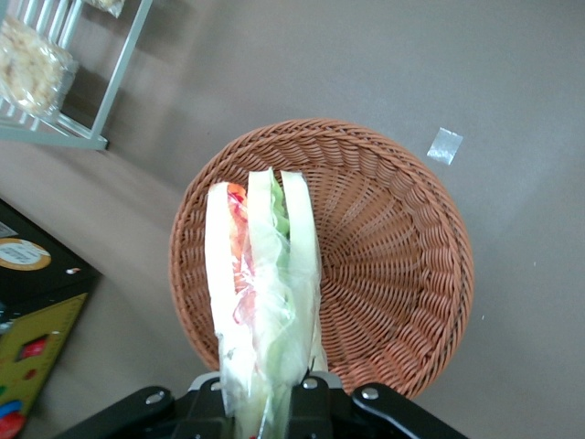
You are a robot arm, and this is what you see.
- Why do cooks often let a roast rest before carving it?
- Resting helps the meat hold on to its juices when it is cut.
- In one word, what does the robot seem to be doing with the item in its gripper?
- Moving
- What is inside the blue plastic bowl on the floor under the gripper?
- The round container under the gripper is a brown woven wicker basket, not a blue plastic bowl.
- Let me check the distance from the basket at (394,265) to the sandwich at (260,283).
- Approximately 263 millimeters.
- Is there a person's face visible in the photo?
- No, there isn't.
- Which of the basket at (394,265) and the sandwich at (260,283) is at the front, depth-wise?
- It's the sandwich.
